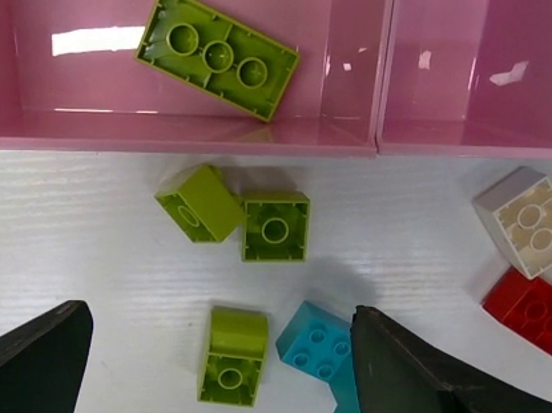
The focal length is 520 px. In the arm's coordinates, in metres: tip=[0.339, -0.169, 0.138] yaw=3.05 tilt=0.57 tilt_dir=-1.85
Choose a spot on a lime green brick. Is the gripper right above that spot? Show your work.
Lime green brick: at (198, 202)
Going straight down, the gripper lands at: (199, 229)
Offset right in the image ≈ 0.000 m
Offset up in the image ≈ 0.012 m
Image right, in the arm's axes = (cos(yaw), sin(yaw)) = (cos(3.05), sin(3.05)) = (-0.996, 0.091)
Image up, in the arm's axes = (-sin(yaw), cos(yaw)) = (-0.091, -0.996)
Move = offset right × image right + offset up × image up = 0.000 × (-0.996, 0.091) + 0.012 × (-0.091, -0.996) = (-0.001, -0.012) m
Target = tip + move = (0.339, -0.169) + (-0.001, -0.012) = (0.338, -0.181) m
Length of the move = √((-0.001)² + (-0.012)²) = 0.012 m
Lined up (within 0.02 m)? 0.012 < 0.02, so yes
